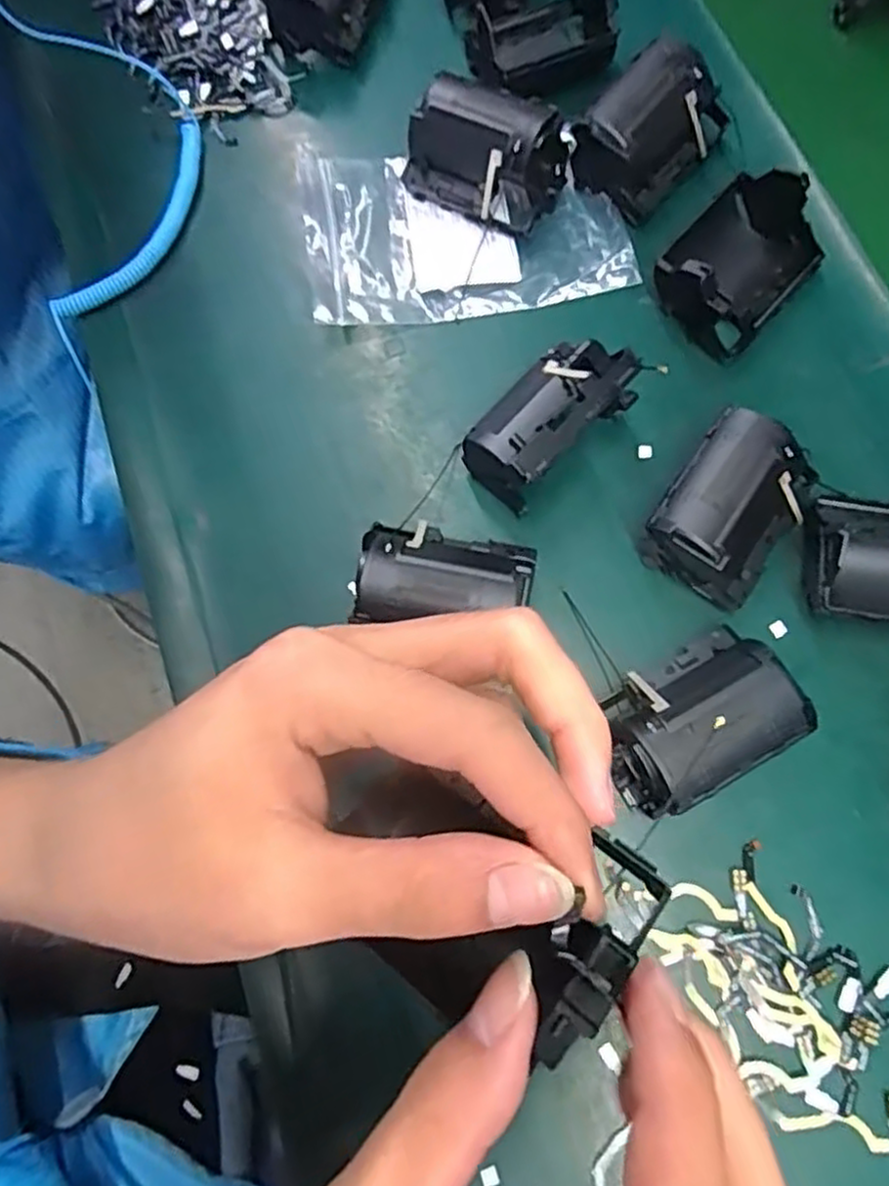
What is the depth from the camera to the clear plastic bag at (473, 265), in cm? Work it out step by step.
Edge pixels: (302, 242), (630, 234)
True size parallel to the image plane: about 16.0 cm
Apparent size = sqrt((630 - 302)^2 + (242 - 234)^2) = 328 px
Focal length: about 720 px
Distance from the camera = focal length * true size / apparent size = 720 * 16.0 / 328 = 35.1 cm
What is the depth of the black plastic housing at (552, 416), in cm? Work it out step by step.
Edge pixels: (486, 489), (628, 349)
True size parallel to the image plane: about 8.4 cm
Apparent size = sqrt((628 - 486)^2 + (489 - 349)^2) = 199 px
Distance from the camera = focal length * true size / apparent size = 720 * 8.4 / 199 = 30.4 cm
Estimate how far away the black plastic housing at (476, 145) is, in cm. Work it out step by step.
Edge pixels: (407, 128), (567, 182)
True size parallel to the image plane: about 8.0 cm
Apparent size = sqrt((567 - 407)^2 + (182 - 128)^2) = 169 px
Distance from the camera = focal length * true size / apparent size = 720 * 8.0 / 169 = 34.1 cm
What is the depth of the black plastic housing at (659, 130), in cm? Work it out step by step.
Edge pixels: (700, 53), (575, 186)
True size parallel to the image plane: about 8.7 cm
Apparent size = sqrt((700 - 575)^2 + (186 - 53)^2) = 183 px
Distance from the camera = focal length * true size / apparent size = 720 * 8.7 / 183 = 34.2 cm
